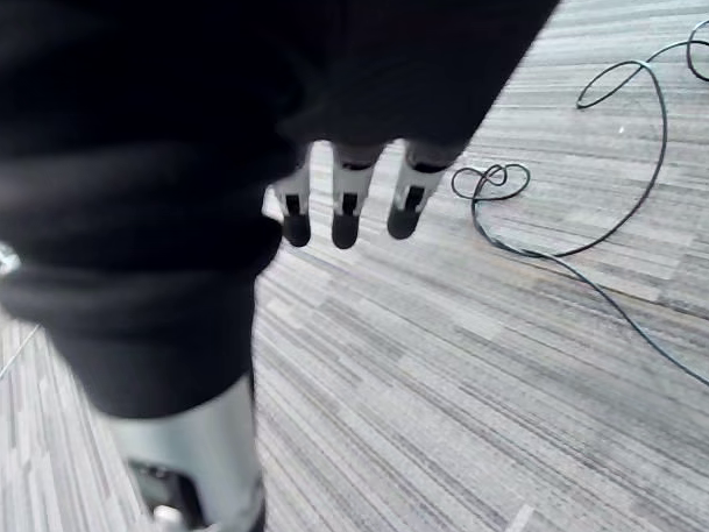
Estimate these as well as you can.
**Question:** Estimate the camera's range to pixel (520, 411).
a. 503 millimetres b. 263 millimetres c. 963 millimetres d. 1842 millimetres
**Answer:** a

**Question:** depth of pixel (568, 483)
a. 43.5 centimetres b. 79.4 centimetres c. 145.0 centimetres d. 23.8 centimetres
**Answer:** a

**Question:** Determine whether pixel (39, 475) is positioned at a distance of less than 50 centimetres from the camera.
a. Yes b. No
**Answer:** b

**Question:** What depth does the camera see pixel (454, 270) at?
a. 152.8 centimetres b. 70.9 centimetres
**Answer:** b

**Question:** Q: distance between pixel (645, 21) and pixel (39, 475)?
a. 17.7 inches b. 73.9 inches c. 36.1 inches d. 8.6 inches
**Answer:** b

